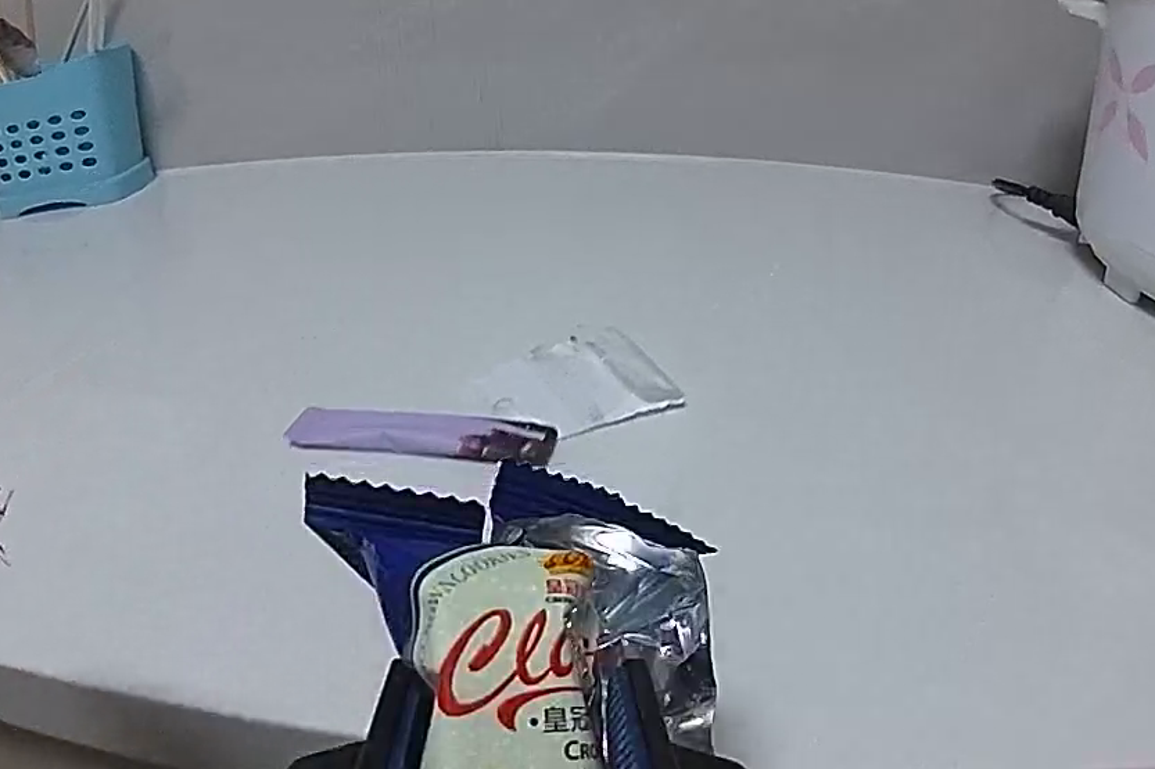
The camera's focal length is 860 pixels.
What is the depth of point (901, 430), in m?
0.321
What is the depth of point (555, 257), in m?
0.469
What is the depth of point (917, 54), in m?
0.545
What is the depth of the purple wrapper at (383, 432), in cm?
34.6
